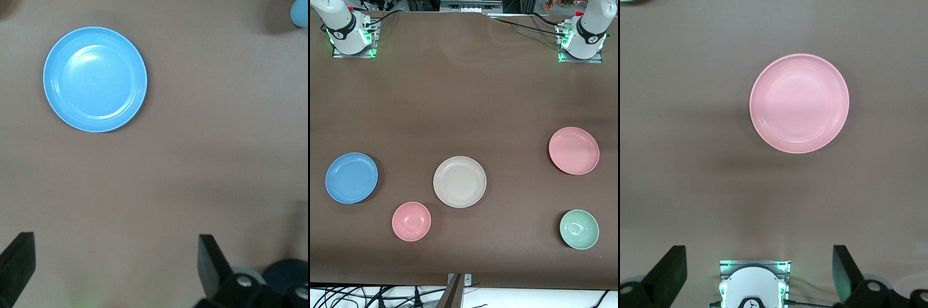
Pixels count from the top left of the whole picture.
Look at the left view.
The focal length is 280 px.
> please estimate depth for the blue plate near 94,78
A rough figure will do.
About 550 mm.
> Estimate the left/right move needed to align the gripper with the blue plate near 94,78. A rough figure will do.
Left by 71 mm.
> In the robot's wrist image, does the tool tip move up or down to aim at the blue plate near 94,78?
Up.
